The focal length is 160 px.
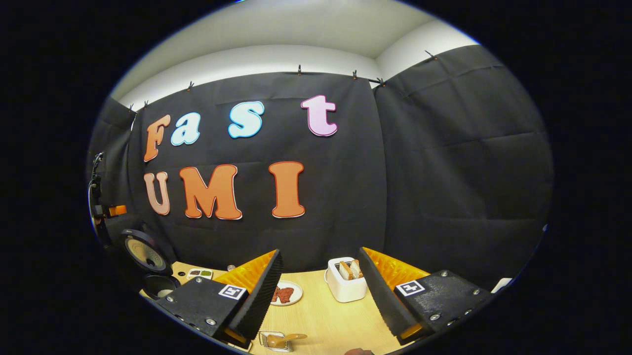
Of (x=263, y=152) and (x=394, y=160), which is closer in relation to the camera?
(x=263, y=152)

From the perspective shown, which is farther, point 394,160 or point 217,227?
point 394,160

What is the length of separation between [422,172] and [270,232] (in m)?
0.836

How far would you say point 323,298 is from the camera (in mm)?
493

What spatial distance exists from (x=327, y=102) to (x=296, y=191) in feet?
1.954

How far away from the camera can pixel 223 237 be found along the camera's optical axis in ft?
2.259

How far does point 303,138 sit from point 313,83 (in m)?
0.424

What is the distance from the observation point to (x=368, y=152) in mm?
849

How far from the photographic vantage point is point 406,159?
2.452 feet

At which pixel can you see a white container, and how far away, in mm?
(345, 288), 418 mm

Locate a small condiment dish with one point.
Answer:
(200, 272)

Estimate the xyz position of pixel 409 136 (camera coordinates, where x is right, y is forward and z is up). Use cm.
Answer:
(48.2, 71.7, 26.5)

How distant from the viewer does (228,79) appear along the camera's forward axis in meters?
0.675

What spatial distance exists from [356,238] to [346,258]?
243 millimetres

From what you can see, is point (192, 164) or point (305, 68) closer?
point (192, 164)

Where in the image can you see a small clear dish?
[271, 341]

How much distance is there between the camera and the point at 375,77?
0.920 metres

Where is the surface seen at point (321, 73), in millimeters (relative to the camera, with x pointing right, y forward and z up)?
(17, 804, 791)

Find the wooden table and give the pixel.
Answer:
[326, 315]

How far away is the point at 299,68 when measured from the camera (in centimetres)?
77.2

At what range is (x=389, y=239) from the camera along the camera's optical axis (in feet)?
2.660
